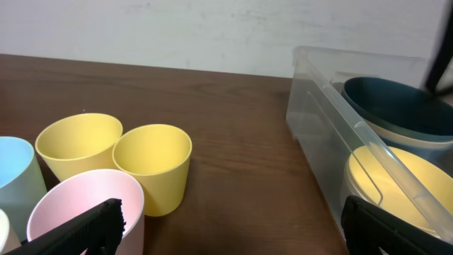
- As the wrist camera sees it, which direction, left or right, brings the gripper toward contact with the yellow cup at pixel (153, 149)?
A) left
B) right
- A
- Should someone behind the camera, looking the same way, grab the yellow cup with their right or left hand to avoid reaching across their body?
A) right
B) left
- B
- To push the yellow bowl at pixel (432, 176) out of the shot without it ever being centred, should the camera turn left or right?
A) left
B) right
- A
